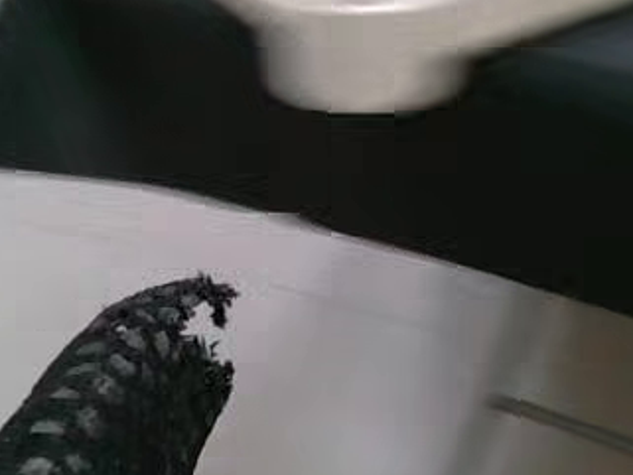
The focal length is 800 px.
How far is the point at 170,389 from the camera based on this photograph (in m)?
0.081

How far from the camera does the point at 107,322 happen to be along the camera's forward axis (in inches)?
3.45

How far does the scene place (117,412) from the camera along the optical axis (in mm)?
71

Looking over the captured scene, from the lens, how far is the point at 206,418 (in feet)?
0.322
